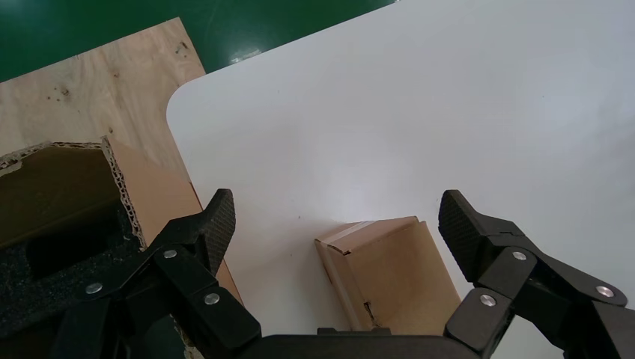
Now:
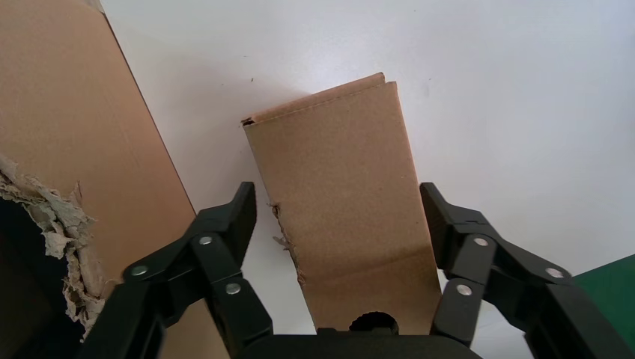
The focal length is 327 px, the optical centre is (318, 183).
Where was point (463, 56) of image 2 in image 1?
[460, 181]
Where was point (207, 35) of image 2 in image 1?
[266, 189]
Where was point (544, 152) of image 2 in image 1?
[550, 248]
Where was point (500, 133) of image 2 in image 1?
hidden
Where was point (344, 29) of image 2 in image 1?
[366, 173]
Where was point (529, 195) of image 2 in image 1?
hidden
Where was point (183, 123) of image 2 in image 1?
[248, 257]
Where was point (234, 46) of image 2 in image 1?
[286, 195]
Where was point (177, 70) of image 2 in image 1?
[244, 217]
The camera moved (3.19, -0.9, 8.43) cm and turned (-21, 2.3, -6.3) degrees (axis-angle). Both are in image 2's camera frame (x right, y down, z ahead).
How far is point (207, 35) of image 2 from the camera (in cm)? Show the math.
Same point in image 1: (266, 189)
Lens distortion: small
Corrected for the turn = (266, 189) rotated by (21, -2.3, 6.3) degrees = (255, 57)
Shift in x = 255 - 207 = 48 px
Pixels from centre = 255 - 318 = -63 px
Depth = (focal length * move right - pixels from centre * move ahead) / shift = (327 * 3.19 - (-63) * 8.43) / 48 = (1043.13 - (-531.09)) / 48 = 1574.22 / 48 = 32.8 cm
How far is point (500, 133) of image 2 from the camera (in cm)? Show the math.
Same point in image 1: hidden, so can't triangulate
Estimated depth ~ 38.2 cm
